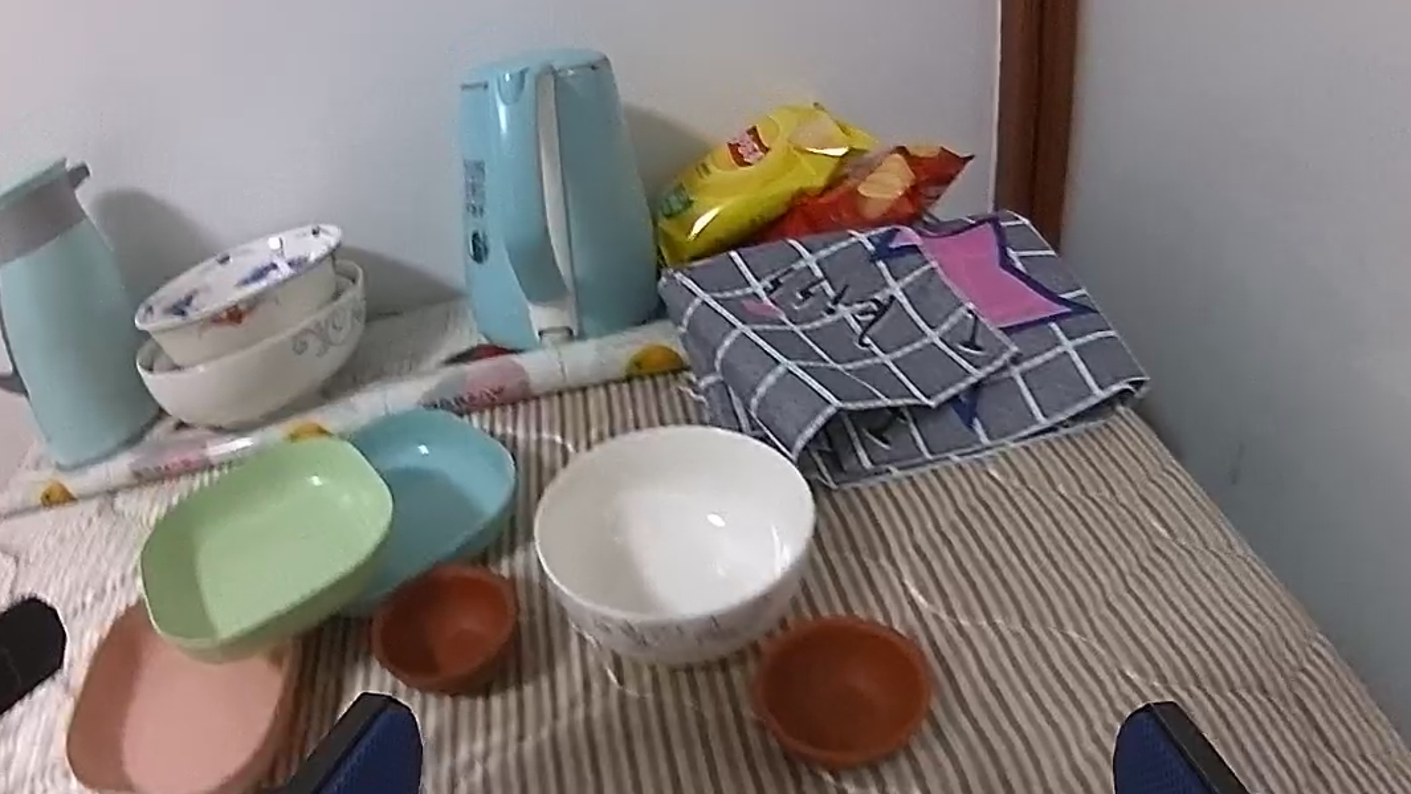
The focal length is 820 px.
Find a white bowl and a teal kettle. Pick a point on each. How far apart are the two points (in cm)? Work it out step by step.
White bowl: at (675, 538), depth ≈ 39.3 cm
Teal kettle: at (557, 210), depth ≈ 49.2 cm
Gap across the image ≈ 21.9 cm
Depth gap = 49.2 - 39.3 = 9.9 cm
Total distance = √(gap across the image² + depth gap²) = √(21.9² + 9.9²) = 24.0 cm
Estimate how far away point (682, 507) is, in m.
0.396
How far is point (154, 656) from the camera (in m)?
0.348
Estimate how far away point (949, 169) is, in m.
0.583
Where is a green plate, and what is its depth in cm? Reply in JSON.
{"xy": [262, 550], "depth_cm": 37.8}
